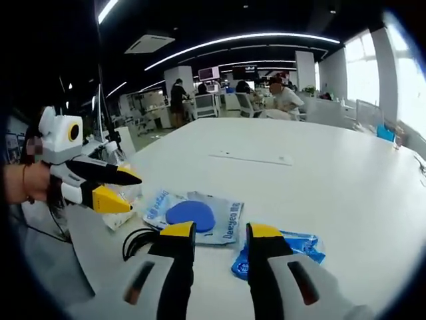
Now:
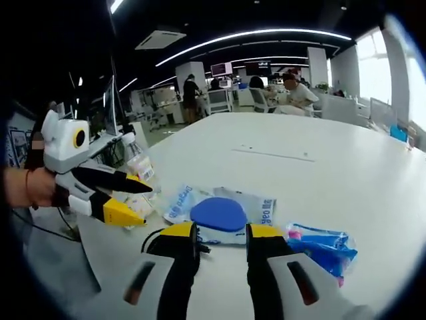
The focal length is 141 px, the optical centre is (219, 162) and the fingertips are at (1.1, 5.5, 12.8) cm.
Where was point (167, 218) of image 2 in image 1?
[145, 219]
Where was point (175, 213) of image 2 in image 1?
[152, 215]
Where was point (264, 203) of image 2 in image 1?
[232, 206]
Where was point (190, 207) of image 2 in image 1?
[166, 210]
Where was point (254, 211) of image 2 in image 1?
[223, 214]
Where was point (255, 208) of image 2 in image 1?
[224, 211]
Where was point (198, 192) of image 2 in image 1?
[174, 196]
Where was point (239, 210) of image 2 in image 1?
[209, 212]
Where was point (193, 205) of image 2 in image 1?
[168, 208]
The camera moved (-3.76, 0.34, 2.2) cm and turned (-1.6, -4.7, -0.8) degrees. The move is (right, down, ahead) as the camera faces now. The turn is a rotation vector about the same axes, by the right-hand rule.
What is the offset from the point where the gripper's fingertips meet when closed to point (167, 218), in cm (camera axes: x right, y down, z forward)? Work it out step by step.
In image 1: (145, 219)
Lens distortion: too large to triangulate
Estimated depth ~ 25.6 cm
Right of the camera ~ -10.7 cm
Down from the camera ~ 11.5 cm
Offset = (right, down, depth) - fingertips = (-10.7, 11.5, 25.6) - (1.1, 5.5, 12.8) = (-11.8, 6.0, 12.8) cm
Between the fingers? no
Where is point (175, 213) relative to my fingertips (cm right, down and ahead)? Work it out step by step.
In image 1: (152, 215)
Lens distortion: too large to triangulate
Estimated depth ~ 26.9 cm
Right of the camera ~ -9.2 cm
Down from the camera ~ 10.8 cm
Offset = (right, down, depth) - fingertips = (-9.2, 10.8, 26.9) - (1.1, 5.5, 12.8) = (-10.3, 5.3, 14.1) cm
Between the fingers? no
